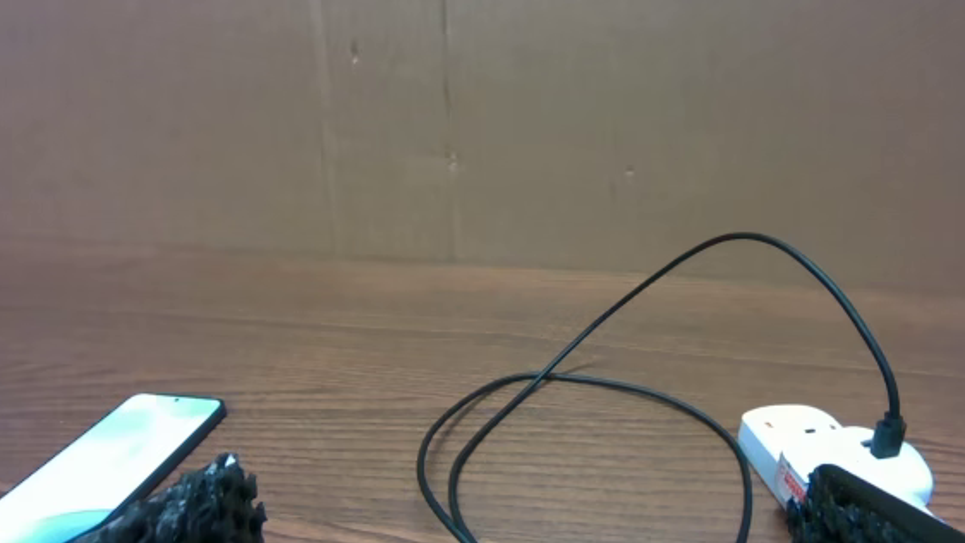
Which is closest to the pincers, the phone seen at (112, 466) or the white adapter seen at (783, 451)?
white adapter
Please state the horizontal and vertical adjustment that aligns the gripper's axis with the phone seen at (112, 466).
left by 26.3 cm, then down by 17.2 cm
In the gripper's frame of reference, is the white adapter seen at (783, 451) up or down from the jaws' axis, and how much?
down by 13.6 cm
